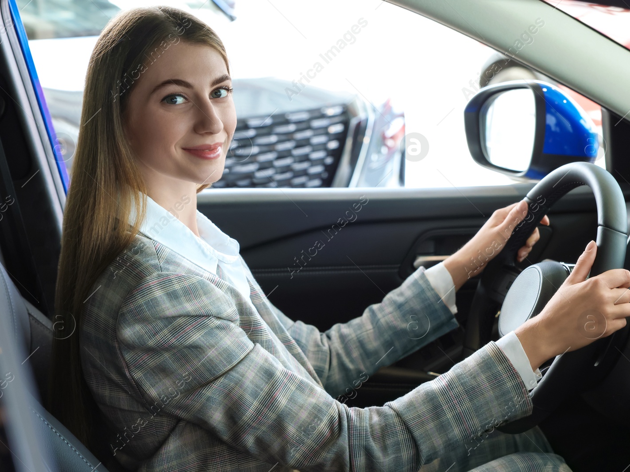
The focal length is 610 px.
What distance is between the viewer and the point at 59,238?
1478mm

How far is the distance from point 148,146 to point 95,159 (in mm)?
86

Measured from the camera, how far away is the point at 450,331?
147 centimetres

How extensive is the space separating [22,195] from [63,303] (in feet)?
1.61

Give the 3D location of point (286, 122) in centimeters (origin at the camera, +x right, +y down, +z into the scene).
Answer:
(-15, -58, 311)

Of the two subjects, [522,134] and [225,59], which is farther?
[522,134]

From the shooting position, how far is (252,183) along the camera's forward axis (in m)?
3.09

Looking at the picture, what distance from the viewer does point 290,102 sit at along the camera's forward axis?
310cm

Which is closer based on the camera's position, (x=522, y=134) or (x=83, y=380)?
(x=83, y=380)

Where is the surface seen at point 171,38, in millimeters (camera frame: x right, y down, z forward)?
(-236, -325, 1001)

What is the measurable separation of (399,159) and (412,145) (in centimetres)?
17

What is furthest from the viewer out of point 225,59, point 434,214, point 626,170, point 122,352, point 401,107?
point 401,107

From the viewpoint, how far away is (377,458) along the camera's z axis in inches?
35.2

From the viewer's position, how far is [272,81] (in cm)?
303

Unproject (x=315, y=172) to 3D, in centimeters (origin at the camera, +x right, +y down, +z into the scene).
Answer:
(1, -34, 321)

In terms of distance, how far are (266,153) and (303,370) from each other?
207 centimetres

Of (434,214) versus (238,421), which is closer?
(238,421)

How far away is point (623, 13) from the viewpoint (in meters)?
1.34

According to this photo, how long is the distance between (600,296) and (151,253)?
25.6 inches

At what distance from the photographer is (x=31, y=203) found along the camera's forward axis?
56.2 inches

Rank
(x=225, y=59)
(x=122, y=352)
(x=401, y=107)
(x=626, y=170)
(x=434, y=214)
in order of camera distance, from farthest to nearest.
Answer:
(x=401, y=107) → (x=434, y=214) → (x=626, y=170) → (x=225, y=59) → (x=122, y=352)

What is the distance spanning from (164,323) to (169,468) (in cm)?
23

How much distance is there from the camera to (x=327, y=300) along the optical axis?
5.57 ft
